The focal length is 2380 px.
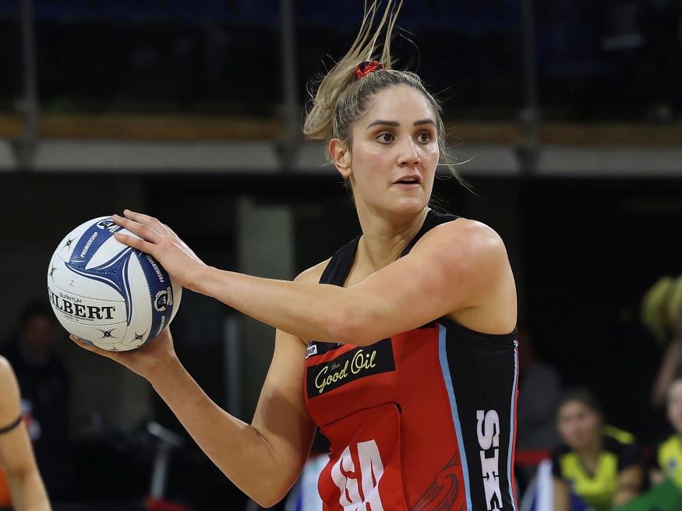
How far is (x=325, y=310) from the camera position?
3.95m

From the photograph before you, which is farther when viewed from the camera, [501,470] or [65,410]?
[65,410]

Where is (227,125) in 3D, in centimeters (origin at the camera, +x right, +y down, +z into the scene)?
(-72, -82, 1495)

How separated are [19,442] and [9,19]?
7.06 meters

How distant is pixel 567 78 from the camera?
16.3 metres

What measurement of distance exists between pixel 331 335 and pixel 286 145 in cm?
1095

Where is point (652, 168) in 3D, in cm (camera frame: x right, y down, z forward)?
(218, -61, 1661)

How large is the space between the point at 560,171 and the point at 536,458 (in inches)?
124

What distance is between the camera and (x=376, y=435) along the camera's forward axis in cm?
430

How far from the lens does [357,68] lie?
4.78m

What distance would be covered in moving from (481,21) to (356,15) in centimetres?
89

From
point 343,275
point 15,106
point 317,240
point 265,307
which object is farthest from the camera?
point 317,240

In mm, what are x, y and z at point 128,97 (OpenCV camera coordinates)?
(-1304, -971, 14617)

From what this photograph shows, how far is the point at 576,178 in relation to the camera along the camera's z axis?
1673cm

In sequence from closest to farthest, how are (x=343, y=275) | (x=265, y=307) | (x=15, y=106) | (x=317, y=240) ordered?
(x=265, y=307)
(x=343, y=275)
(x=15, y=106)
(x=317, y=240)

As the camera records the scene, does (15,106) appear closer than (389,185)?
No

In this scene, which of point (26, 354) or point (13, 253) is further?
point (13, 253)

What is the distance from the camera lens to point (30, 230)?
1783 cm

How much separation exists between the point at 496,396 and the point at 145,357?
2.36 ft

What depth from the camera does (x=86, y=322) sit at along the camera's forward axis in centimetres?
444

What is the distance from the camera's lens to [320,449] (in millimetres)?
15415

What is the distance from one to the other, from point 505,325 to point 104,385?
13858 mm

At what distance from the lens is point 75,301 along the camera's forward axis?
447 cm
